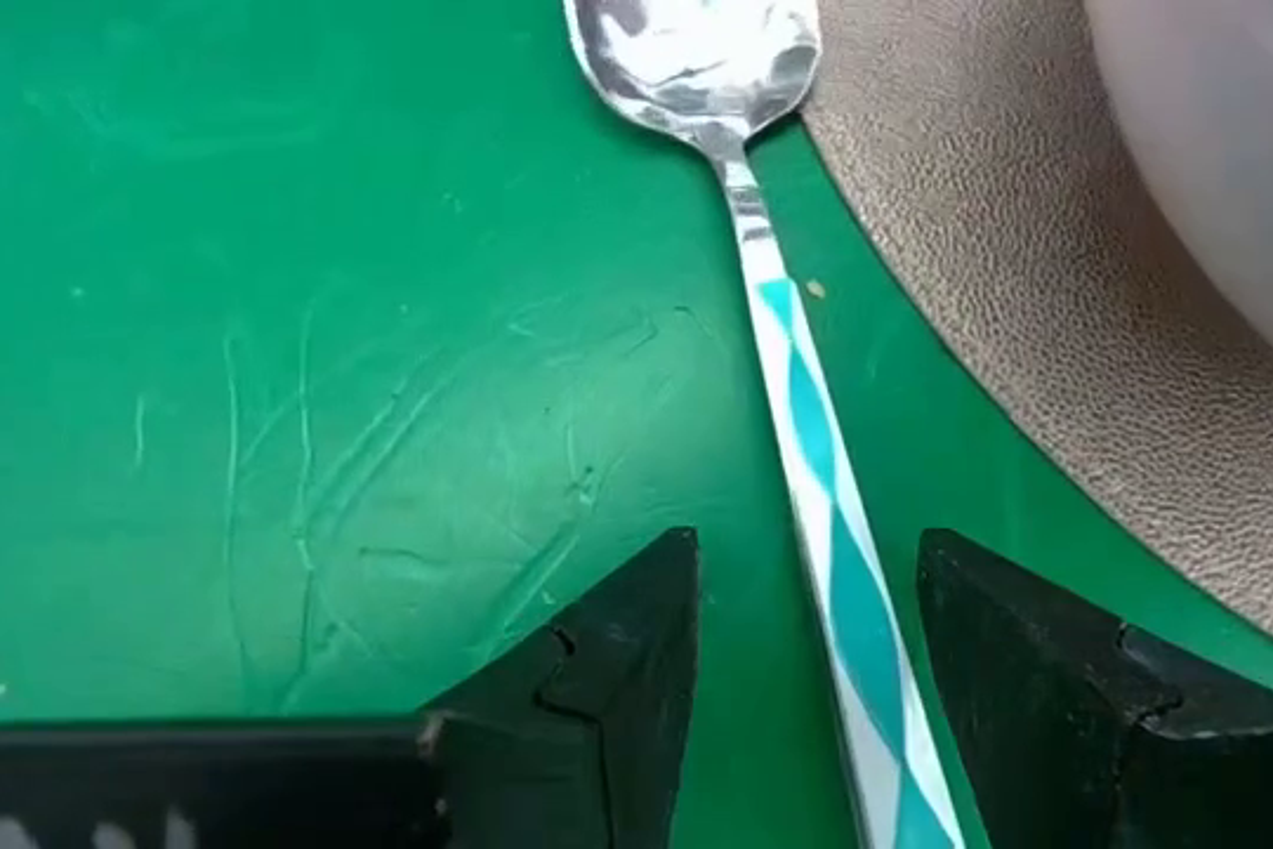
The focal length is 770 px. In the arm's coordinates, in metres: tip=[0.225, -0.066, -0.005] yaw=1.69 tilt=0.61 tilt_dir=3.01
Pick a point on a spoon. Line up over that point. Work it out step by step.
Spoon: at (788, 376)
Where the gripper would land: (803, 566)
Offset right in the picture ≈ -0.002 m
Offset up in the picture ≈ 0.029 m
Picture right, in the arm's axes = (cos(yaw), sin(yaw)) = (cos(1.69), sin(1.69)) = (-0.119, 0.993)
Picture up, in the arm's axes = (-sin(yaw), cos(yaw)) = (-0.993, -0.119)
Move = offset right * picture right + offset up * picture up = -0.002 * (-0.119, 0.993) + 0.029 * (-0.993, -0.119) = (-0.029, -0.005) m
Goal = tip + move = (0.225, -0.066) + (-0.029, -0.005) = (0.196, -0.071) m
Length of the move = sqrt((-0.029)^2 + (-0.005)^2) = 0.029 m
Lined up before moving (within 0.02 m)? 0.029 >= 0.02, so no
